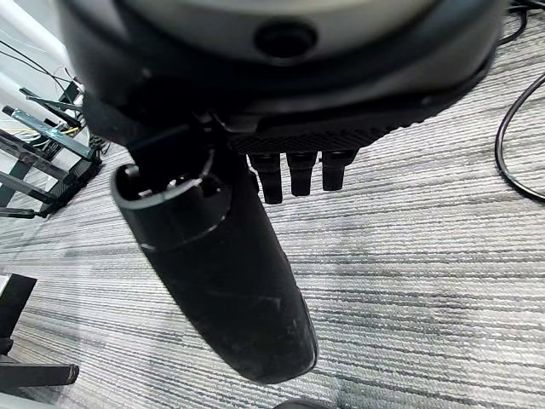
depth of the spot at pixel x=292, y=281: 8.5 centimeters.
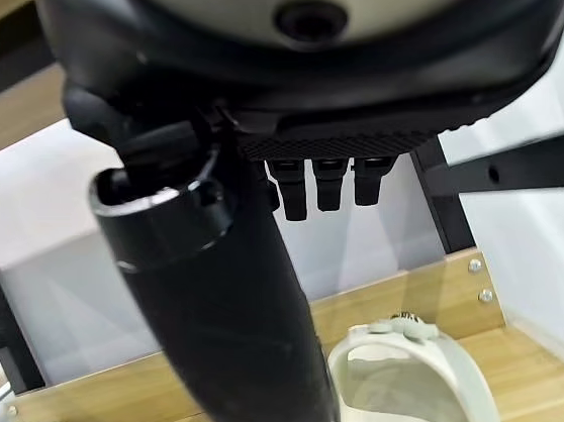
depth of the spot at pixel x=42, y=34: 18.0 centimeters.
